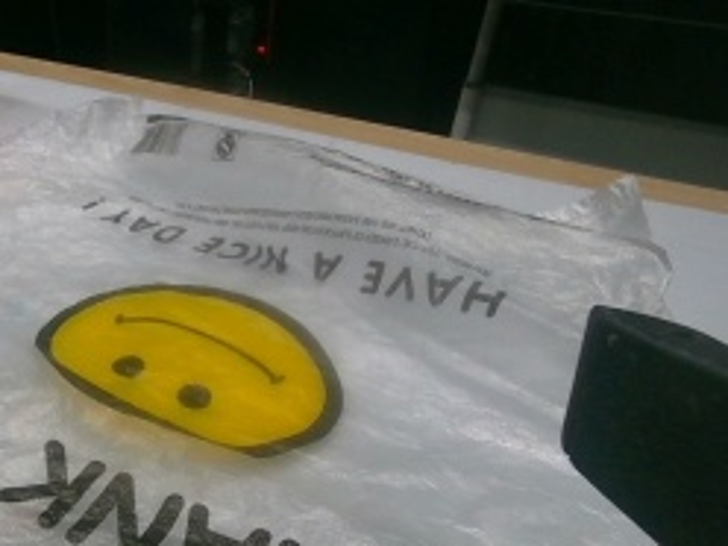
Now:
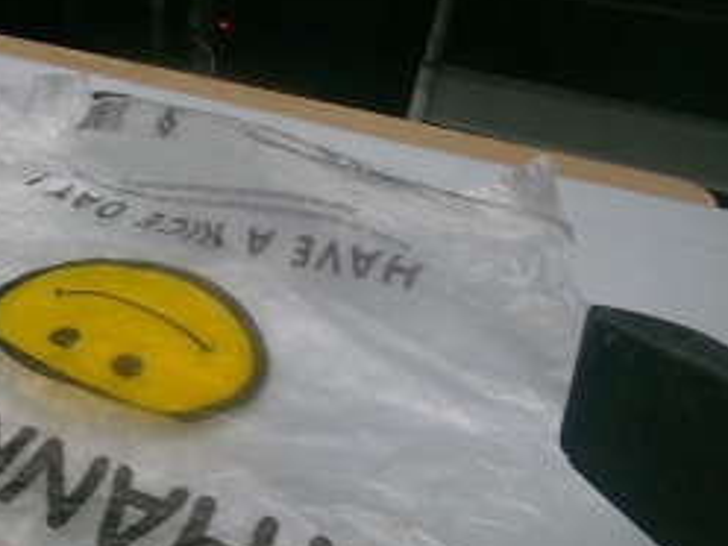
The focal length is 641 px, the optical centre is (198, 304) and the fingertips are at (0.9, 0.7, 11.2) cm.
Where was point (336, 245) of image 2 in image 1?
[409, 270]
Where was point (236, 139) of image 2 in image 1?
[299, 161]
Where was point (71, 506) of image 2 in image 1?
out of view
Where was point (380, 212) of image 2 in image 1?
[455, 237]
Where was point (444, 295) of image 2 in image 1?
[530, 324]
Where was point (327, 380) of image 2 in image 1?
[406, 413]
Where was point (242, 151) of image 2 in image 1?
[305, 173]
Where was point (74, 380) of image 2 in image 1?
[142, 411]
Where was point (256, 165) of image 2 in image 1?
[321, 188]
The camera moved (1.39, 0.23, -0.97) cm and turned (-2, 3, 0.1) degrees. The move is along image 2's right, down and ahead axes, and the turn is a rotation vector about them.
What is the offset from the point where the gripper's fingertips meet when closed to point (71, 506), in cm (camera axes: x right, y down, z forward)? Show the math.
Same point in image 1: out of view, so can't triangulate
Estimated depth ~ 19.1 cm
Right of the camera = (x - centre x) * depth / focal length = (71 - 198) * 19.1 / 641 = -3.8 cm
Down from the camera = (y - centre y) * depth / focal length = (506 - 304) * 19.1 / 641 = 6.0 cm
From the fingertips = (right, down, depth) - fingertips = (-3.8, 6.0, 19.1) - (0.9, 0.7, 11.2) = (-4.7, 5.3, 7.9) cm
Would closing now pinch that exact spot? no
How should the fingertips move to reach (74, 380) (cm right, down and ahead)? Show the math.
Same point in image 1: (142, 411)
Lens distortion: small
Without the rotation = (142, 411) rotated by (2, -3, -0.1) degrees = (109, 389)
Disparity in x = 109 - 74 = 35 px
Pixels from centre = 109 - 198 = -89 px
Depth = (focal length * move right - pixels from centre * move ahead) / disparity = (641 * 1.39 - (-89) * (-0.97)) / 35 = (890.99 - 86.33) / 35 = 804.66 / 35 = 23.0 cm
Right of the camera = (x - centre x) * depth / focal length = (74 - 198) * 23.0 / 641 = -4.4 cm
Down from the camera = (y - centre y) * depth / focal length = (380 - 304) * 23.0 / 641 = 2.7 cm
From the fingertips = (right, down, depth) - fingertips = (-4.4, 2.7, 23.0) - (0.9, 0.7, 11.2) = (-5.3, 2.0, 11.8) cm
Would closing now pinch that exact spot? no
